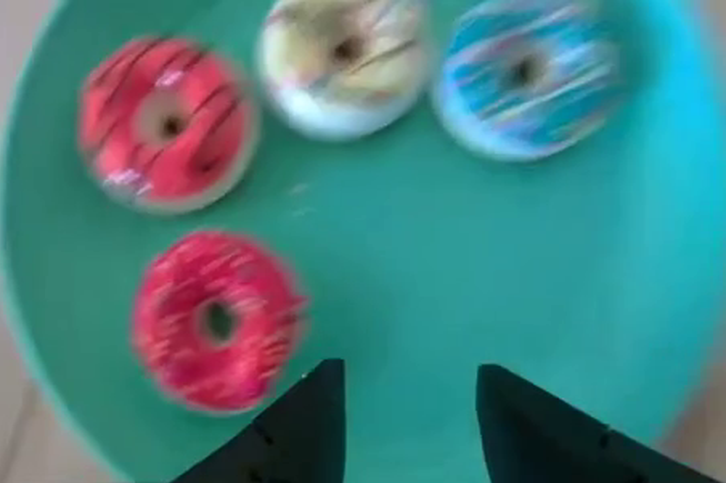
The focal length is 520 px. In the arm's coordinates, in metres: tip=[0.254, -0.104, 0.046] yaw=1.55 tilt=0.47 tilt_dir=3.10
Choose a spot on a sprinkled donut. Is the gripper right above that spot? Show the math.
Sprinkled donut: at (167, 111)
Spot straight below the gripper: (406, 376)
Gap right in the picture ≈ -0.066 m
Gap up in the picture ≈ 0.073 m
Picture right, in the arm's axes = (cos(yaw), sin(yaw)) = (cos(1.55), sin(1.55)) = (0.021, 1.000)
Picture up, in the arm's axes = (-sin(yaw), cos(yaw)) = (-1.000, 0.021)
Move = gap right × picture right + gap up × picture up = -0.066 × (0.021, 1.000) + 0.073 × (-1.000, 0.021) = (-0.074, -0.064) m
Goal = tip + move = (0.254, -0.104) + (-0.074, -0.064) = (0.180, -0.168) m
Distance to move = √((-0.074)² + (-0.064)²) = 0.098 m
Lined up (within 0.02 m)? 0.098 ≥ 0.02, so no
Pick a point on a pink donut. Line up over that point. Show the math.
Pink donut: at (214, 278)
Spot straight below the gripper: (406, 376)
Gap right in the picture ≈ -0.052 m
Gap up in the picture ≈ 0.026 m
Picture right, in the arm's axes = (cos(yaw), sin(yaw)) = (cos(1.55), sin(1.55)) = (0.021, 1.000)
Picture up, in the arm's axes = (-sin(yaw), cos(yaw)) = (-1.000, 0.021)
Move = gap right × picture right + gap up × picture up = -0.052 × (0.021, 1.000) + 0.026 × (-1.000, 0.021) = (-0.027, -0.051) m
Goal = tip + move = (0.254, -0.104) + (-0.027, -0.051) = (0.227, -0.155) m
Distance to move = √((-0.027)² + (-0.051)²) = 0.058 m
Lined up to begin with (within 0.02 m)? 0.058 ≥ 0.02, so no
